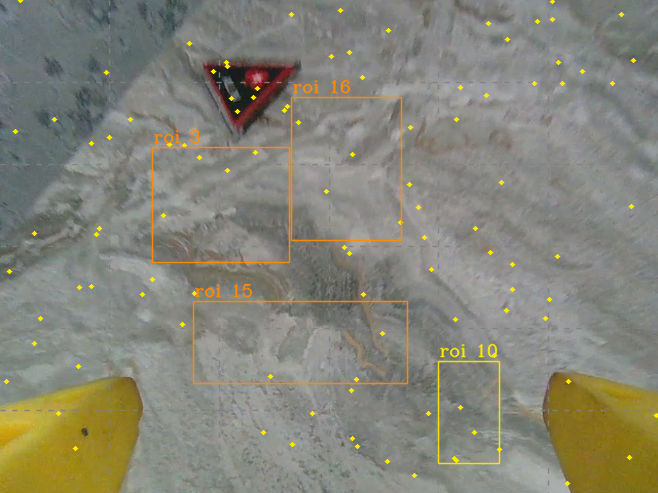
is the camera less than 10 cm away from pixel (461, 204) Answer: no
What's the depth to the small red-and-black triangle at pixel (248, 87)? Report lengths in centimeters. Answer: around 25.2 cm
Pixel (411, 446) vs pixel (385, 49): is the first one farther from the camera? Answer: no
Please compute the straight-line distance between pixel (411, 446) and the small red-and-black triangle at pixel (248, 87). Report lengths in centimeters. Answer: around 22.0 cm
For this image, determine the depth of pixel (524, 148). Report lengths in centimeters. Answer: around 23.7 cm
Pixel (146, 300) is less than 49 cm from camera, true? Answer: yes
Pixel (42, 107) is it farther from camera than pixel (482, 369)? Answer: yes
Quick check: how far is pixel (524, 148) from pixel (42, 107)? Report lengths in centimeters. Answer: around 30.6 cm
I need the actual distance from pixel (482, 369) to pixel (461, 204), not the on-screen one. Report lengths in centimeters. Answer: around 8.8 cm
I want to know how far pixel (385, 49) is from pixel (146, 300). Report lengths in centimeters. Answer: around 21.9 cm
